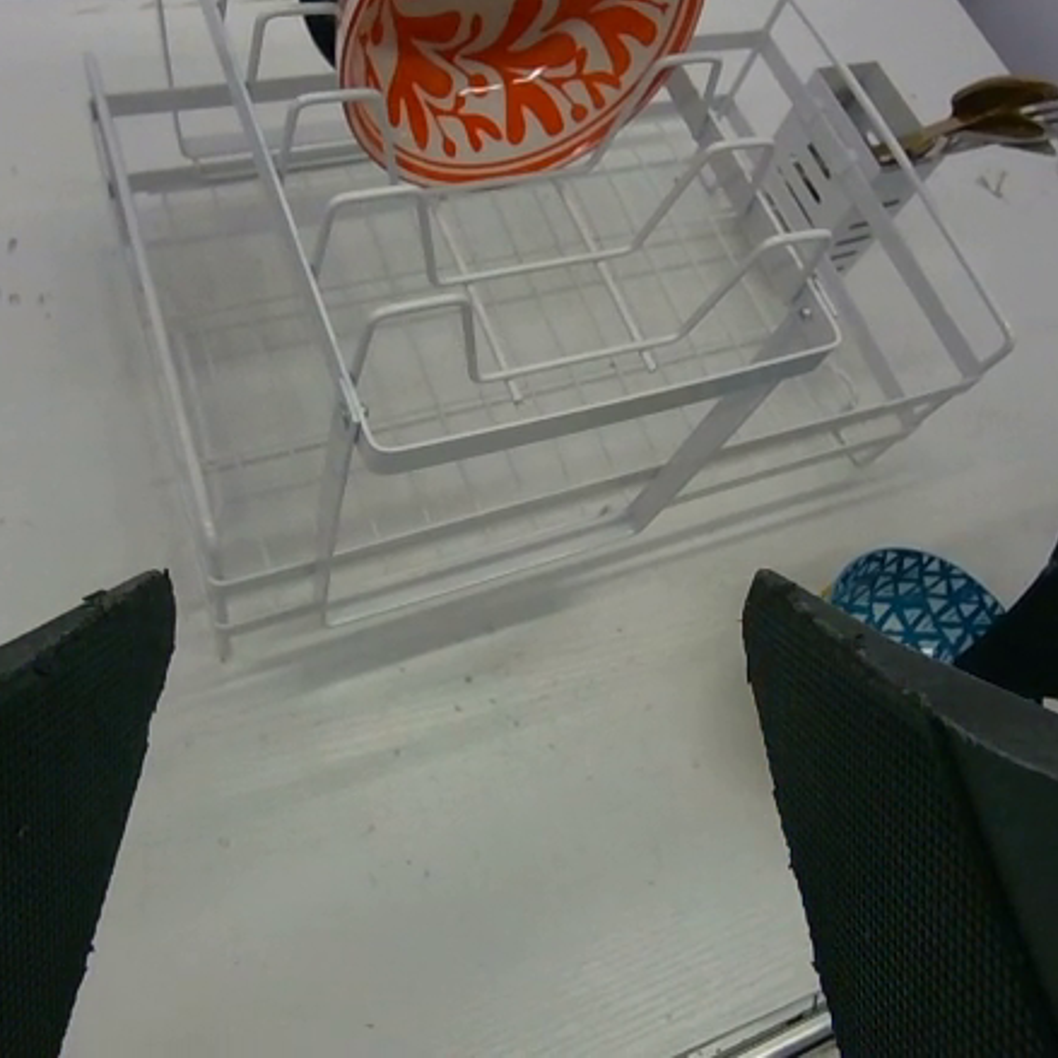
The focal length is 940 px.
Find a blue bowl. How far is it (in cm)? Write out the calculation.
Location: (909, 594)
Endpoints: (854, 561), (981, 635)
Size in the image = sqrt((981 - 854)**2 + (635 - 561)**2) = 147 px
Actual size ~ 7.5 cm
Distance = focal length * actual size / size in the image = 940 * 7.5 / 147 = 48.0 cm
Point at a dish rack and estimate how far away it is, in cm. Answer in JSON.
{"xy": [432, 394], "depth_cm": 54.0}
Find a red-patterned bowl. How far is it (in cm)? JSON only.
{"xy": [509, 27], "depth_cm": 31.7}
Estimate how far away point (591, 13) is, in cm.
31.2
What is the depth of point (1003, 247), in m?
0.70
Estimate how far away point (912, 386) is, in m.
0.62
